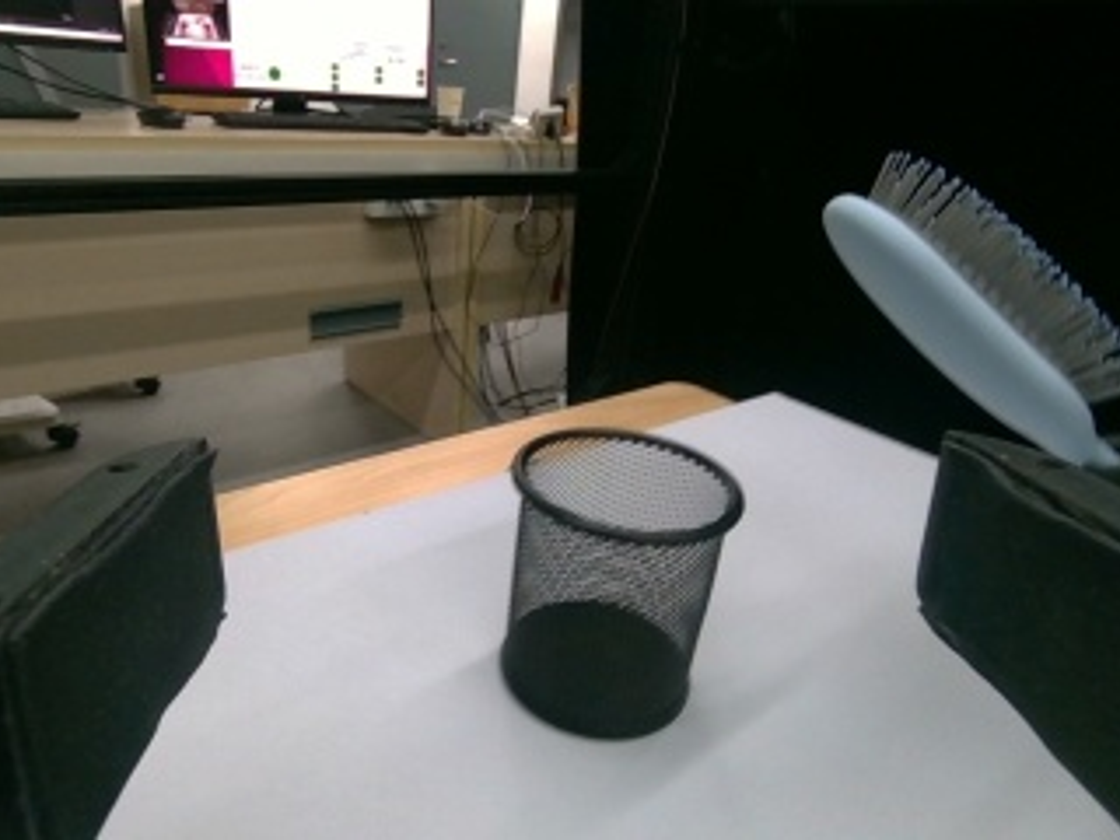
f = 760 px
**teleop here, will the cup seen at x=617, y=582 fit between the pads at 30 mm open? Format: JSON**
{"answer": false}

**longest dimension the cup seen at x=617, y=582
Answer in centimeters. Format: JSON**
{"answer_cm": 12.5}

